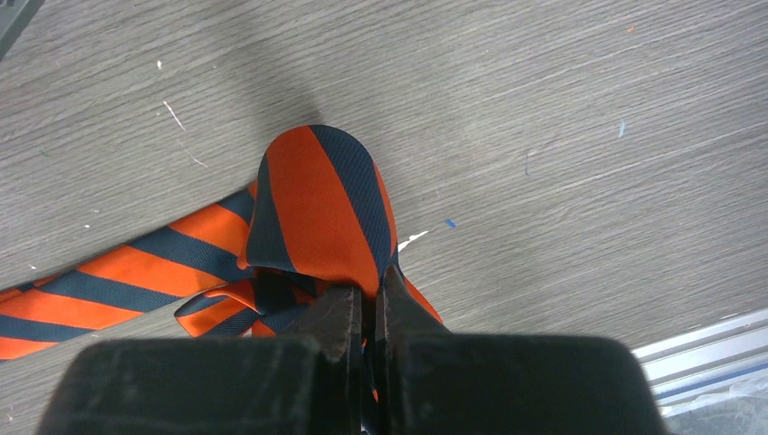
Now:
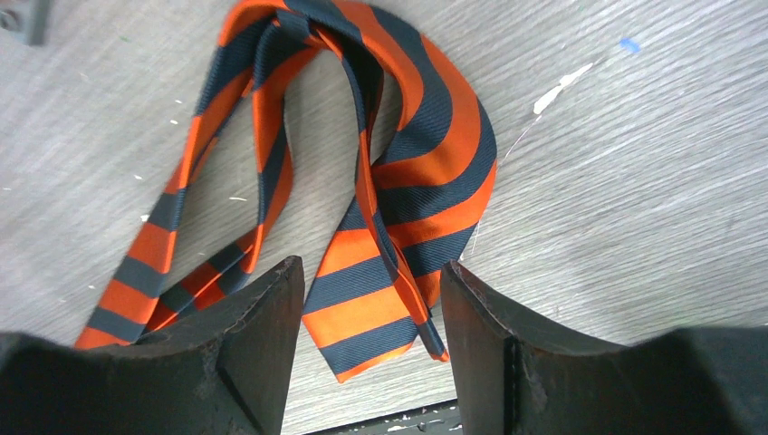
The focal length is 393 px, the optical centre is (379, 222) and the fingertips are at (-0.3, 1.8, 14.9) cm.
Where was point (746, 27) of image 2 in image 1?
[509, 223]
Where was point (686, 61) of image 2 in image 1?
[479, 236]
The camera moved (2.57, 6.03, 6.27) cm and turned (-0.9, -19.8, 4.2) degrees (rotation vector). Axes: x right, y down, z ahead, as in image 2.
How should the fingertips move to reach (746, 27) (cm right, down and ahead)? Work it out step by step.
Same point in image 1: (509, 223)
Lens distortion: small
Corrected for the turn = (509, 223) rotated by (0.9, 19.8, -4.2) degrees = (687, 199)
Shift in y = 199 - 27 = 172 px
Pixels from centre = 199 - 222 = -23 px
Depth = (focal length × move down - pixels from centre × move ahead) / shift = (393 × 6.03 - (-23) × 6.27) / 172 = (2369.79 - (-144.21)) / 172 = 2514 / 172 = 14.6 cm
Right of the camera ≈ 13.8 cm
Down from the camera ≈ -7.3 cm
Offset = (right, down, depth) - fingertips = (13.8, -7.3, 14.6) - (-0.3, 1.8, 14.9) = (14.1, -9.1, -0.3) cm
If I closed now, would that point be between the fingertips? no
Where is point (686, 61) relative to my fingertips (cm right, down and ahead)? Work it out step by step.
Same point in image 1: (479, 236)
Lens distortion: small
Corrected for the turn = (479, 236) rotated by (0.9, 19.8, -4.2) degrees = (645, 217)
Shift in y = 217 - 61 = 156 px
Pixels from centre = 217 - 222 = -5 px
Depth = (focal length × move down - pixels from centre × move ahead) / shift = (393 × 6.03 - (-5) × 6.27) / 156 = (2369.79 - (-31.35)) / 156 = 2401.14 / 156 = 15.4 cm
Right of the camera ≈ 12.2 cm
Down from the camera ≈ -6.4 cm
Offset = (right, down, depth) - fingertips = (12.2, -6.4, 15.4) - (-0.3, 1.8, 14.9) = (12.5, -8.2, 0.5) cm
If I closed now, would that point be between the fingertips? no
